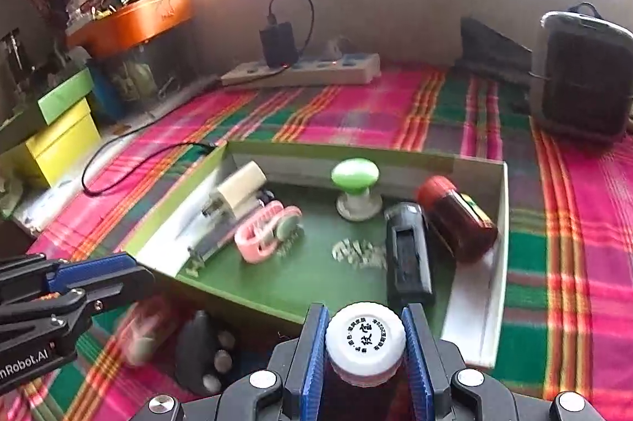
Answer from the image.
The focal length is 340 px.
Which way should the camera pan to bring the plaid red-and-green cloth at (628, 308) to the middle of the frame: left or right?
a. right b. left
a
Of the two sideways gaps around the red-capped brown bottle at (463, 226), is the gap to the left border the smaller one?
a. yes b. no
b
